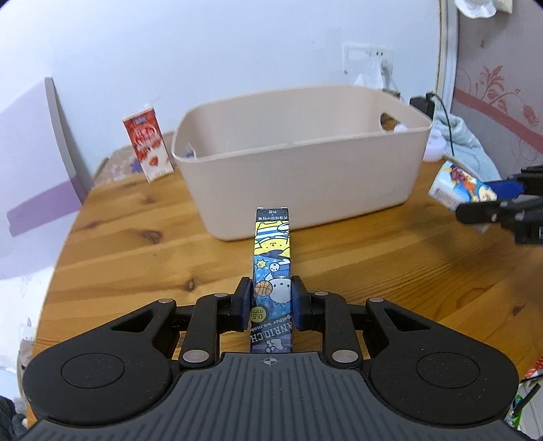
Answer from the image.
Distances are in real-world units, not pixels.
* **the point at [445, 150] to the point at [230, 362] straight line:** 19.4 in.
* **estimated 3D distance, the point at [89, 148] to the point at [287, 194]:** 25.1 in.
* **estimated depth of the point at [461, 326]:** 7.0 in.
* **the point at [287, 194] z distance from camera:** 9.6 in.
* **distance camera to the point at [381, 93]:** 12.7 in.
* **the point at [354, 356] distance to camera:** 2.4 in.
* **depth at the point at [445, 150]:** 14.8 in.
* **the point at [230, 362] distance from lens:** 2.3 in.
